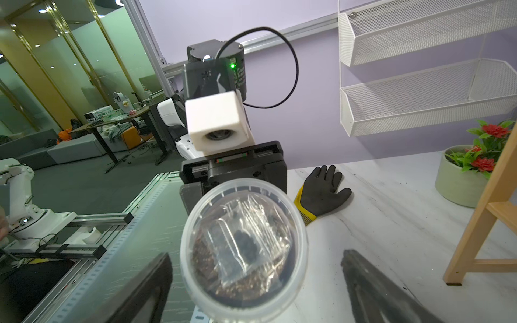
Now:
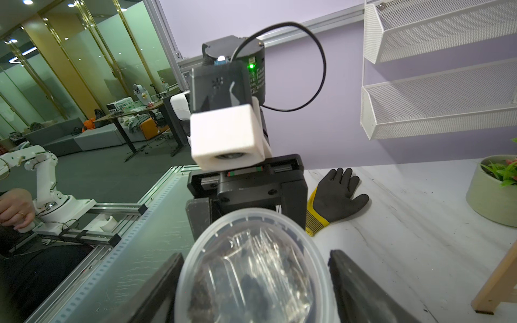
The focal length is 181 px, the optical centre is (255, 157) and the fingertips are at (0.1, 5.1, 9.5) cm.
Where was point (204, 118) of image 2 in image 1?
[197, 102]
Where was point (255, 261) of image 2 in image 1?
[245, 220]
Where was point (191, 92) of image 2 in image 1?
[183, 85]
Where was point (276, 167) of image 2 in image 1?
[259, 153]
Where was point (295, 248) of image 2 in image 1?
[277, 207]
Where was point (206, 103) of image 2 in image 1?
[198, 91]
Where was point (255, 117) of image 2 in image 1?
[239, 102]
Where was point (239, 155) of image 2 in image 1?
[227, 135]
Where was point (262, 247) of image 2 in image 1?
[250, 209]
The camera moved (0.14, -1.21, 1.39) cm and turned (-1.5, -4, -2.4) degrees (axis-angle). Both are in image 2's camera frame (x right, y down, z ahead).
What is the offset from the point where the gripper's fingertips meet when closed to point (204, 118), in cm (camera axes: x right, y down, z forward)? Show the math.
Match in image 1: (197, 102)
Lens distortion: small, but non-square pixels can throw off triangulation
Estimated depth: about 8.1 cm
Right of the camera = (x - centre x) * depth / focal length = (204 - 255) * 8.1 / 181 = -2.3 cm
Down from the camera = (y - centre y) * depth / focal length = (118 - 157) * 8.1 / 181 = -1.7 cm
From the fingertips = (right, down, depth) - fingertips = (-2.3, -1.7, 8.1) - (0.1, 5.1, 9.5) = (-2.4, -6.8, -1.4) cm
Between the fingers? no
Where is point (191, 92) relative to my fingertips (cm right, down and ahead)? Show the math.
Match in image 1: (183, 85)
Lens distortion: small
Corrected for the turn = (183, 85) rotated by (1.5, 4, 2.4) degrees = (200, 79)
Disparity in y = 79 - 92 = -13 px
Pixels from centre = 79 - 157 = -78 px
Depth = (focal length * move down - pixels from centre * move ahead) / disparity = (181 * (-1.21) - (-78) * 1.39) / (-13) = (-219.01 - (-108.42)) / (-13) = -110.59 / (-13) = 8.5 cm
Right of the camera: about -3.0 cm
Down from the camera: about -2.8 cm
From the fingertips = (right, down, depth) - fingertips = (-3.0, -2.8, 8.5) - (0.1, 5.1, 9.5) = (-3.1, -7.9, -1.0) cm
Between the fingers? no
